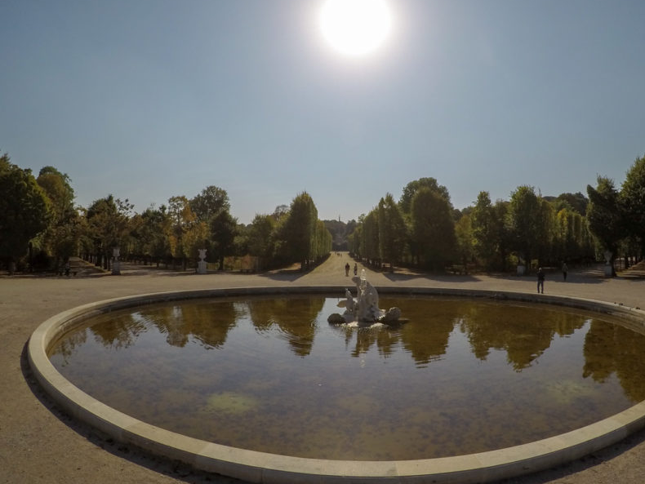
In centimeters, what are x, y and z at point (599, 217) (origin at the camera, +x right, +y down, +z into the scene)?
(2464, -216, 3577)

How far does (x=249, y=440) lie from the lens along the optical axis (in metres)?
7.48

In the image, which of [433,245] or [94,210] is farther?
[94,210]

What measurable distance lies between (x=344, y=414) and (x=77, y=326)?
42.7 feet

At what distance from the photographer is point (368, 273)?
4187 cm

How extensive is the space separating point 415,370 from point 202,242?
40380mm

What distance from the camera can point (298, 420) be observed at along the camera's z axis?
8.22 metres

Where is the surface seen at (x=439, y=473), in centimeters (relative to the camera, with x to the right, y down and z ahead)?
(145, 286, 512)

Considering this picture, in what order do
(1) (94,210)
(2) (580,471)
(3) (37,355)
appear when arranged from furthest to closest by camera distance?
1. (1) (94,210)
2. (3) (37,355)
3. (2) (580,471)

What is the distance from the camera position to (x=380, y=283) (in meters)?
30.9

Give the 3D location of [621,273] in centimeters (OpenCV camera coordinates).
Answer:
(2945, 316, 3941)

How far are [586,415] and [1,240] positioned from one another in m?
41.6

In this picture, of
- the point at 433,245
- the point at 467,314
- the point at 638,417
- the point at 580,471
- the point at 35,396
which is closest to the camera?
the point at 580,471

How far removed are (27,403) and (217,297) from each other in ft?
54.5

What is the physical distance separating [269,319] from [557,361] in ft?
37.3

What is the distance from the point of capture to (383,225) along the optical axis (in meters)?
47.4

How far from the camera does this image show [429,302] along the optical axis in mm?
22982

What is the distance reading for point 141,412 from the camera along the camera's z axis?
8872 millimetres

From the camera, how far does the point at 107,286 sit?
86.8 feet

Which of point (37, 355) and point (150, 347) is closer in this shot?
point (37, 355)

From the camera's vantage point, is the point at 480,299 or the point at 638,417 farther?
the point at 480,299

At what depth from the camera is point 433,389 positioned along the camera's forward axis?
9.69 metres

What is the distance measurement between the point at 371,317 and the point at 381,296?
739cm
